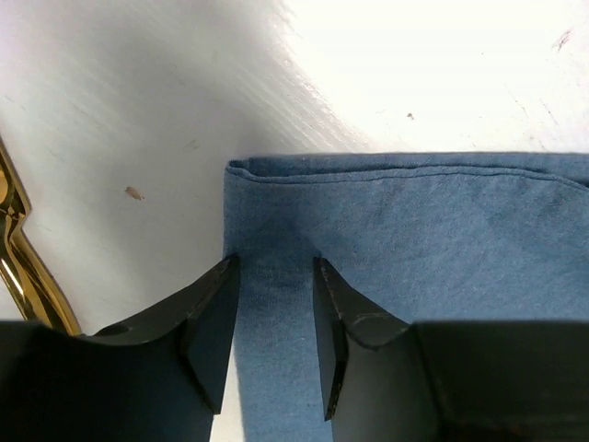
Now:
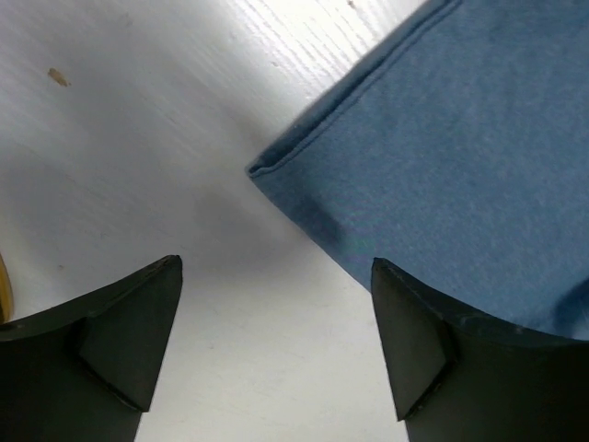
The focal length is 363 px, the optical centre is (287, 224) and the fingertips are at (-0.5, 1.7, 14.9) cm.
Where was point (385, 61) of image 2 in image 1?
[415, 168]
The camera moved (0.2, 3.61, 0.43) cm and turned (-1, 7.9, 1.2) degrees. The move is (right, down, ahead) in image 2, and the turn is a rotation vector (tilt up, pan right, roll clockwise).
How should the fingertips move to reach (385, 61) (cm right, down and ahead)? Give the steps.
Match in image 1: (415, 168)
Lens distortion: small
Without the rotation = (415, 168) rotated by (1, -7.9, -1.2) degrees = (360, 162)
Disparity in y = 162 - 61 = 101 px
Pixels from centre = 162 - 224 = -62 px
Depth = (focal length * move down - pixels from centre * move ahead) / disparity = (363 * 3.61 - (-62) * 0.43) / 101 = (1310.43 - (-26.66)) / 101 = 1337.09 / 101 = 13.2 cm
Right of the camera = (x - centre x) * depth / focal length = (385 - 287) * 13.2 / 363 = 3.6 cm
Down from the camera = (y - centre y) * depth / focal length = (61 - 224) * 13.2 / 363 = -5.9 cm
Offset = (right, down, depth) - fingertips = (3.6, -5.9, 13.2) - (-0.5, 1.7, 14.9) = (4.1, -7.6, -1.7) cm
Between the fingers? no
